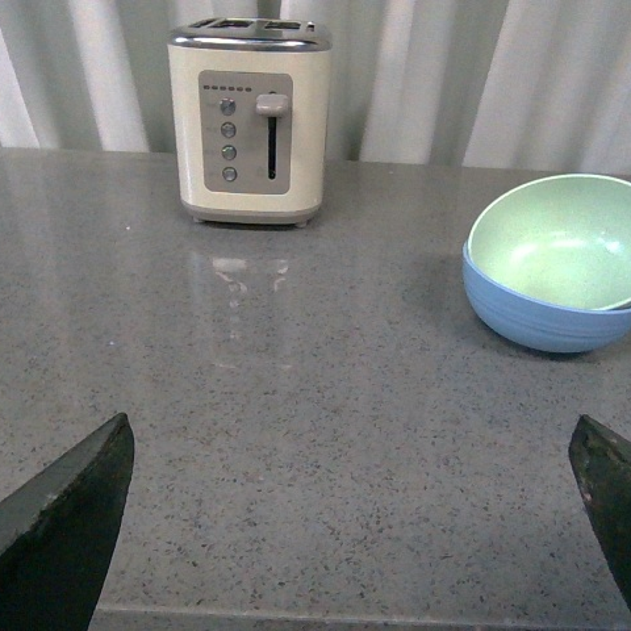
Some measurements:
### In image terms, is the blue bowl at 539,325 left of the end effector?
no

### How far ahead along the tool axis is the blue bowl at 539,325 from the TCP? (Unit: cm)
Roughly 22.3 cm.

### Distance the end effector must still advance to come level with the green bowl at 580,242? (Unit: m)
About 0.314 m.

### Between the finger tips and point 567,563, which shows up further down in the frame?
In the frame, point 567,563 appears further down.

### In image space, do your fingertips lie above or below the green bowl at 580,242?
In the 2D image, the fingertips are below the green bowl at 580,242.

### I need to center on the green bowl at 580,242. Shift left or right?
Right, as far as I can tell.

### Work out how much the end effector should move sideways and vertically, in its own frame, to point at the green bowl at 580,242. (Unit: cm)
It's 21.7 cm to the right and 8.3 cm down in the gripper's frame.

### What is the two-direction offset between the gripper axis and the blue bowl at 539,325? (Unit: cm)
The alignment correction needed for the blue bowl at 539,325 in the tool frame is 15.3 cm to the right and 10.6 cm down.

